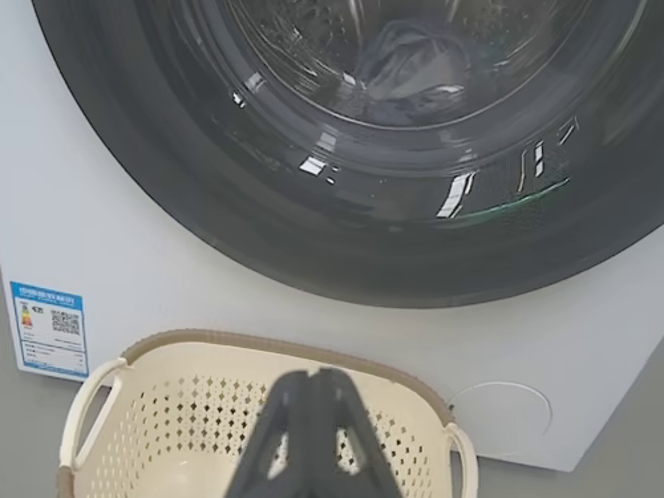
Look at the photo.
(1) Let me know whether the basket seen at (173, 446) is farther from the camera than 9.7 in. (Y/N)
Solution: Y.
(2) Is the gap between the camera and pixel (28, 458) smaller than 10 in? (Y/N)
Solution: N.
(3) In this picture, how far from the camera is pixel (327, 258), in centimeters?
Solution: 46.7 cm.
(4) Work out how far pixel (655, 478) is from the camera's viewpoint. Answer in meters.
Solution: 0.685 m.
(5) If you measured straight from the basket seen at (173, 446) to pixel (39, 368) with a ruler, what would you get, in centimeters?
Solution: 15.9 cm.
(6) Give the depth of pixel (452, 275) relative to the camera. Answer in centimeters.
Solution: 45.9 cm.
